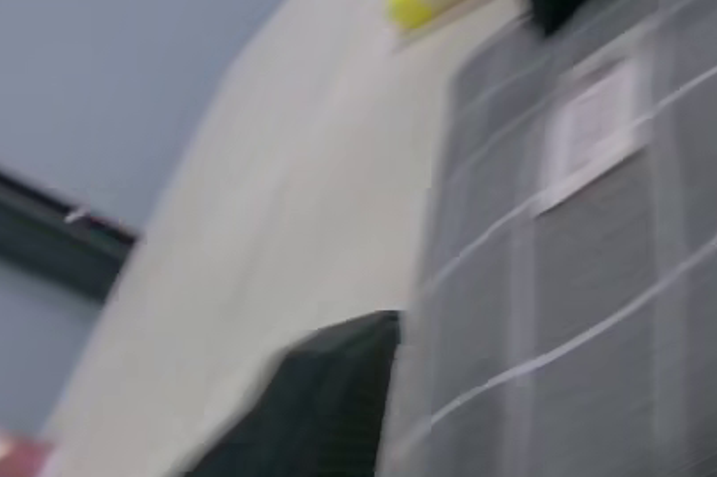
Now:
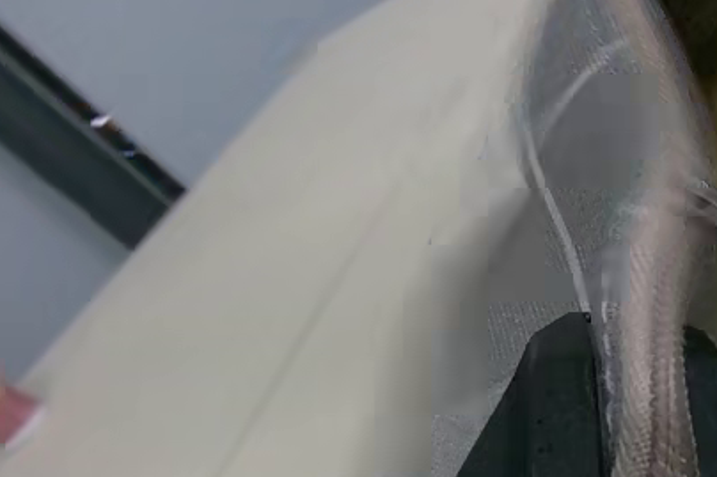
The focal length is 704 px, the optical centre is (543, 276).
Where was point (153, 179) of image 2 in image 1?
[114, 241]
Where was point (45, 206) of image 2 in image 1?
[18, 289]
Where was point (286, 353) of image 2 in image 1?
[229, 319]
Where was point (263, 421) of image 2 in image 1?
[219, 375]
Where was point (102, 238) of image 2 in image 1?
[80, 305]
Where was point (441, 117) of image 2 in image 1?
[321, 89]
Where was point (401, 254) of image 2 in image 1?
[302, 207]
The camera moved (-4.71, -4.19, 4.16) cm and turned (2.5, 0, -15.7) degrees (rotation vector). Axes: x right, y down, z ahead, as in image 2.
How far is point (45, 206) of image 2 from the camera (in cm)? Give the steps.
Same point in image 1: (18, 289)
Lens distortion: too large to triangulate
Depth: about 85.4 cm
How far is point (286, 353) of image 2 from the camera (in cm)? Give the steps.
Same point in image 1: (229, 319)
Lens distortion: small
Without the rotation = (229, 319) rotated by (-2.5, 0, 15.7) degrees = (225, 263)
Shift in y = 263 - 353 = -90 px
Pixels from centre = 263 - 276 = -13 px
Depth = (focal length * move down - pixels from centre * move ahead) / shift = (704 * (-4.19) - (-13) * 4.16) / (-90) = (-2949.76 - (-54.08)) / (-90) = -2895.68 / (-90) = 32.2 cm
